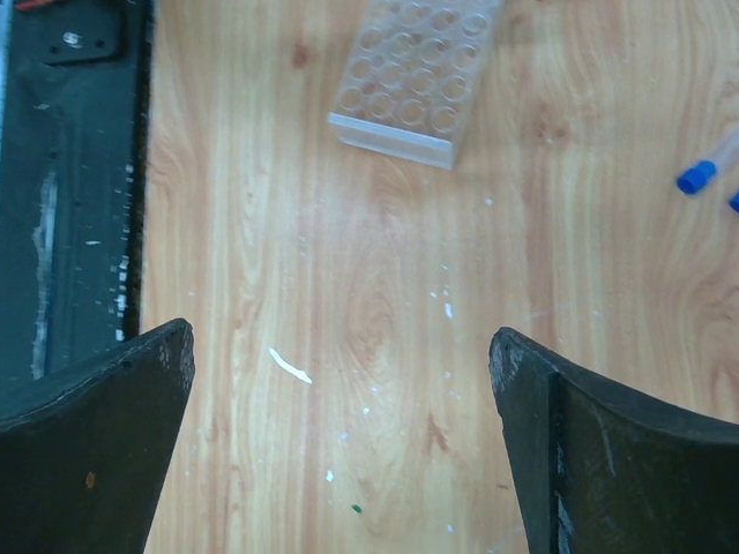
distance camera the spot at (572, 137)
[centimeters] 29.5 cm
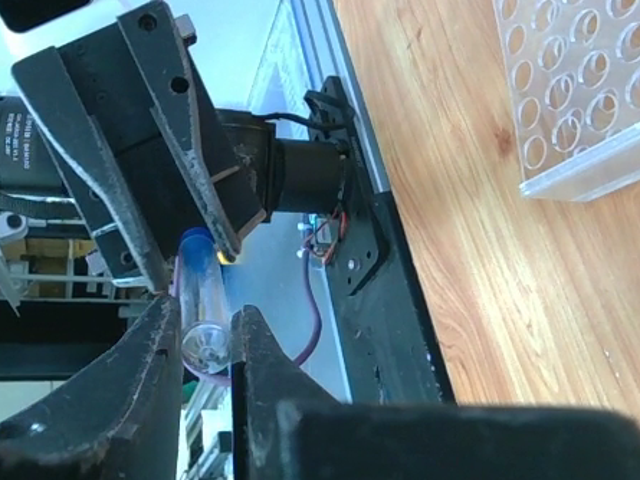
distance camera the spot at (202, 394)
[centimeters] 99.4 cm
